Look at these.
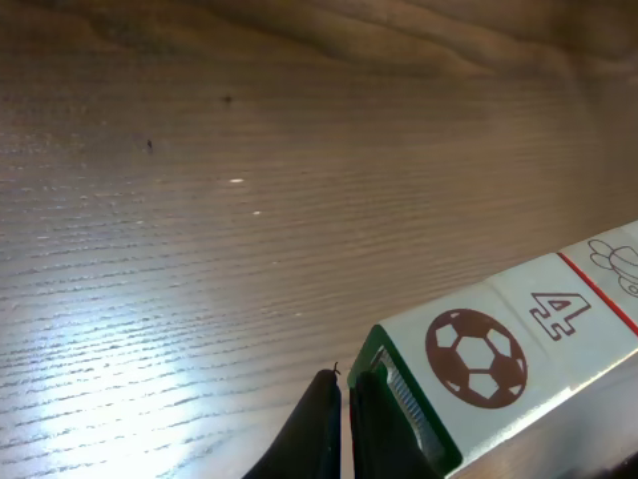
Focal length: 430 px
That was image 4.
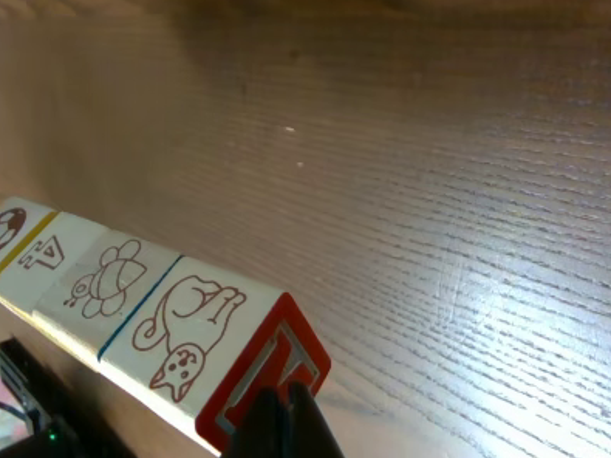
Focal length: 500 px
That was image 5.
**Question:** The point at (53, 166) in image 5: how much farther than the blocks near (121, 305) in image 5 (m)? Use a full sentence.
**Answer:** The additional distance from the camera to the point at (53, 166) in image 5, beyond the blocks near (121, 305) in image 5, is 0.320 meters.

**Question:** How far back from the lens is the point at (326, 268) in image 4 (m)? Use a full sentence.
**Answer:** In camera coordinates, the point at (326, 268) in image 4 has a depth of 0.229 meters.

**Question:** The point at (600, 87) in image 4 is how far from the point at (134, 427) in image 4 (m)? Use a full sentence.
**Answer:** The straight-line distance between the point at (134, 427) in image 4 and the point at (600, 87) in image 4 is 0.362 meters.

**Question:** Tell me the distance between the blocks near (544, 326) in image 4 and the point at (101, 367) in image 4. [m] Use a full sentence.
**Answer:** The direct distance between the blocks near (544, 326) in image 4 and the point at (101, 367) in image 4 works out to 0.177 meters.

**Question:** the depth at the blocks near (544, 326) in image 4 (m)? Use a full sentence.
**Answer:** The estimated depth of the blocks near (544, 326) in image 4 from the camera is 0.091 meters.

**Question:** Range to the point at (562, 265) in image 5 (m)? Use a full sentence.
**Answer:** The distance between the camera and the point at (562, 265) in image 5 comes out to 0.177 meters.

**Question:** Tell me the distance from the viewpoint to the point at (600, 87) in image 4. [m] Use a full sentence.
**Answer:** The camera is separated from the point at (600, 87) in image 4 by 0.298 meters.

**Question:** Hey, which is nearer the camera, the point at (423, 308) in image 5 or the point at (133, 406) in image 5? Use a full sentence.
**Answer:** Weighing the point at (423, 308) in image 5 against the point at (133, 406) in image 5 for camera distance, the nearer is the point at (423, 308) in image 5.

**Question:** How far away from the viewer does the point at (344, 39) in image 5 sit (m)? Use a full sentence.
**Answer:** The camera sees the point at (344, 39) in image 5 at a depth of 0.215 meters.

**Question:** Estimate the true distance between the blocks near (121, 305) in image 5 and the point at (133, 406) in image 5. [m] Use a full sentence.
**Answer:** The Euclidean distance from the blocks near (121, 305) in image 5 to the point at (133, 406) in image 5 measures 0.356 meters.

